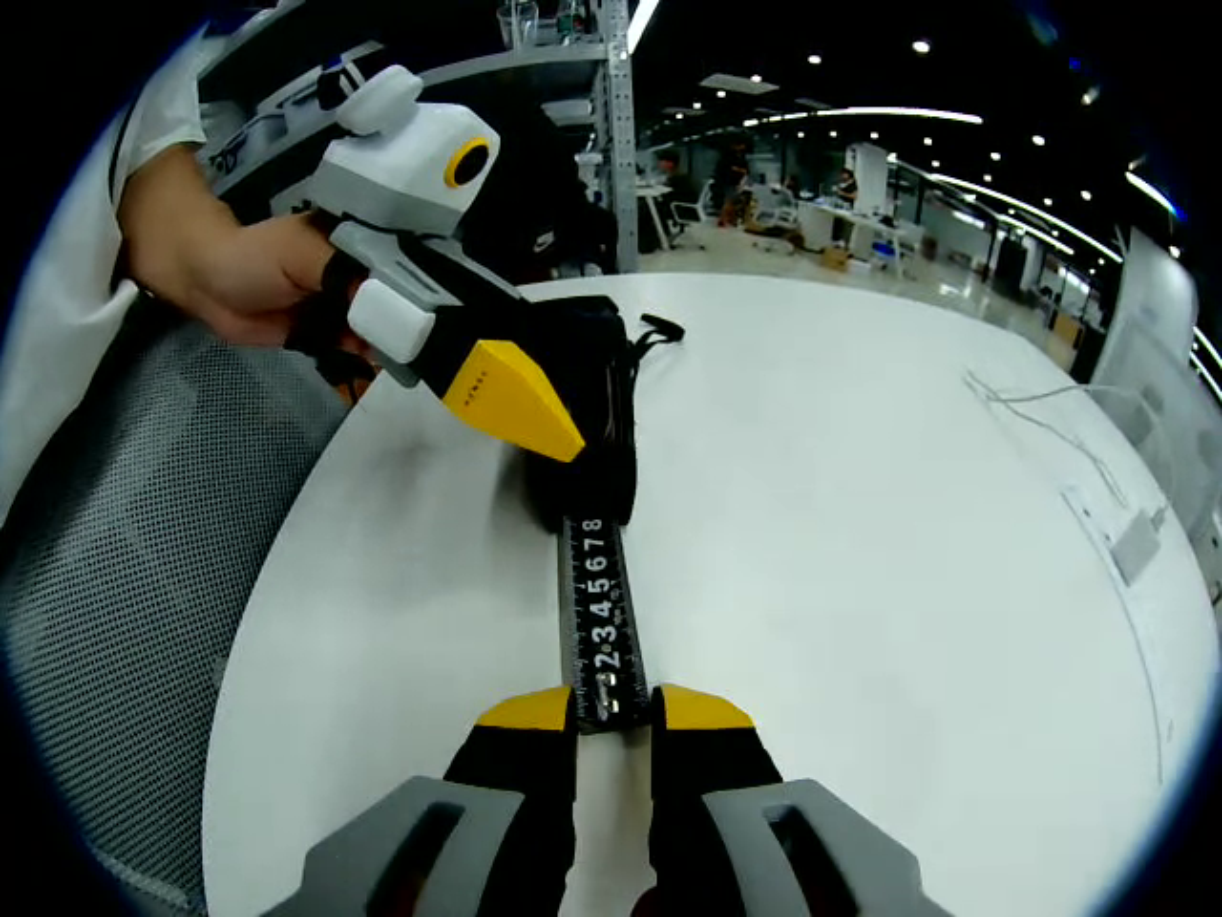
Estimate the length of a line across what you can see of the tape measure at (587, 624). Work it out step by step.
Actual size ≈ 2.5 cm
Endpoints: (562, 629), (632, 617)
Size in the image = √((632 - 562)² + (629 - 617)²) = 71 px
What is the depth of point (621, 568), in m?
0.155
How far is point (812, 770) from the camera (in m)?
0.098
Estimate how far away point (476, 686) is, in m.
0.131
